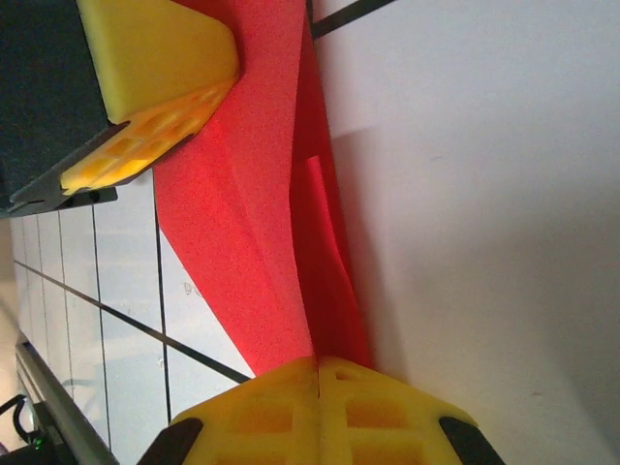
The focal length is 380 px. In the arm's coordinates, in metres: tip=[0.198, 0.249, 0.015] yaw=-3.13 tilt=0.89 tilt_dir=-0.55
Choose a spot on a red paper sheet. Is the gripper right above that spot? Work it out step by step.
Red paper sheet: pixel (248, 207)
Spot straight below the gripper: (335, 370)
Gap right in the picture ≈ -0.030 m
Gap up in the picture ≈ 0.042 m
Picture right, in the arm's axes = (cos(yaw), sin(yaw)) = (cos(-3.13), sin(-3.13)) = (-1.000, -0.012)
Picture up, in the arm's axes = (-sin(yaw), cos(yaw)) = (0.012, -1.000)
Move = gap right · picture right + gap up · picture up = -0.030 · (-1.000, -0.012) + 0.042 · (0.012, -1.000) = (0.031, -0.042) m
New position = tip + move = (0.198, 0.249) + (0.031, -0.042) = (0.229, 0.207) m
Distance to move = √(0.031² + (-0.042)²) = 0.052 m
Lined up (within 0.02 m)? 0.052 ≥ 0.02, so no
